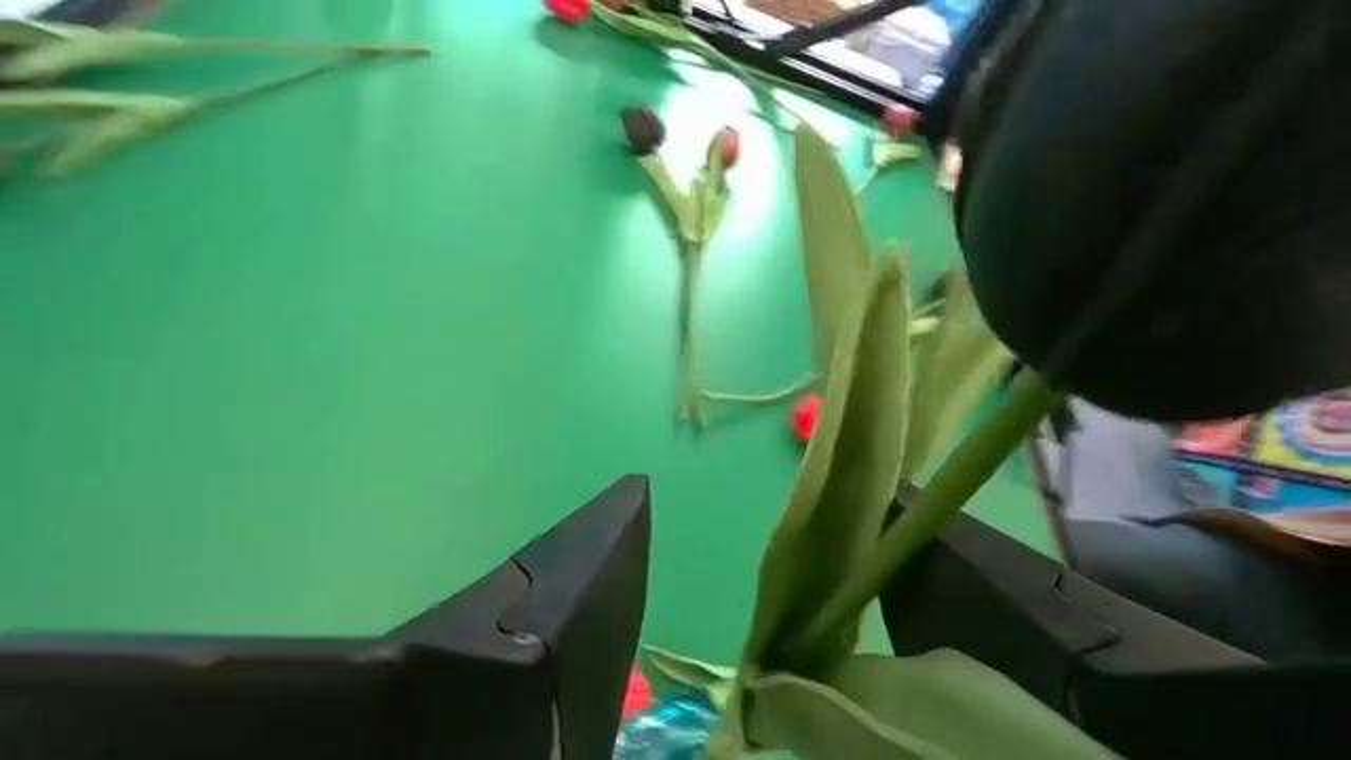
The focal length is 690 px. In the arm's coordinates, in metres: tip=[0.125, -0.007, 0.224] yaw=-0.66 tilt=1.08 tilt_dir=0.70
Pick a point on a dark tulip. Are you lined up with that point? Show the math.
Dark tulip: pixel (1155, 172)
Where the gripper would land if it went straight down: (745, 505)
Offset right in the image ≈ 0.000 m
Offset up in the image ≈ -0.010 m, ignoring height (the point only appears above the landing spot because of the viewpoint)
Image right, in the arm's axes = (cos(yaw), sin(yaw)) = (cos(-0.66), sin(-0.66)) = (0.790, -0.613)
Image up, in the arm's axes = (-sin(yaw), cos(yaw)) = (0.613, 0.790)
Move = offset right · image right + offset up · image up = 0.000 · (0.790, -0.613) + (-0.010) · (0.613, 0.790) = (-0.006, -0.008) m
Target = tip + move = (0.125, -0.007) + (-0.006, -0.008) = (0.119, -0.015) m
Distance to move = √((-0.006)² + (-0.008)²) = 0.010 m
Lined up (within 0.02 m)? 0.010 < 0.02, so yes
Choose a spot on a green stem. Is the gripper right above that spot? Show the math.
Green stem: pixel (832, 615)
Where the gripper would land if it went straight down: (745, 505)
Offset right in the image ≈ 0.008 m
Offset up in the image ≈ -0.020 m
Image right, in the arm's axes = (cos(yaw), sin(yaw)) = (cos(-0.66), sin(-0.66)) = (0.790, -0.613)
Image up, in the arm's axes = (-sin(yaw), cos(yaw)) = (0.613, 0.790)
Move = offset right · image right + offset up · image up = 0.008 · (0.790, -0.613) + (-0.020) · (0.613, 0.790) = (-0.006, -0.021) m
Target = tip + move = (0.125, -0.007) + (-0.006, -0.021) = (0.119, -0.028) m
Distance to move = √((-0.006)² + (-0.021)²) = 0.022 m
Lined up (within 0.02 m)? 0.022 ≥ 0.02, so no
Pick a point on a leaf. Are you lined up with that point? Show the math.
Leaf: pixel (931, 706)
Where the gripper would land if it went straight down: (745, 505)
Offset right in the image ≈ 0.011 m
Offset up in the image ≈ -0.034 m
Image right, in the arm's axes = (cos(yaw), sin(yaw)) = (cos(-0.66), sin(-0.66)) = (0.790, -0.613)
Image up, in the arm's axes = (-sin(yaw), cos(yaw)) = (0.613, 0.790)
Move = offset right · image right + offset up · image up = 0.011 · (0.790, -0.613) + (-0.034) · (0.613, 0.790) = (-0.012, -0.034) m
Target = tip + move = (0.125, -0.007) + (-0.012, -0.034) = (0.113, -0.041) m
Distance to move = √((-0.012)² + (-0.034)²) = 0.036 m
Lined up (within 0.02 m)? 0.036 ≥ 0.02, so no
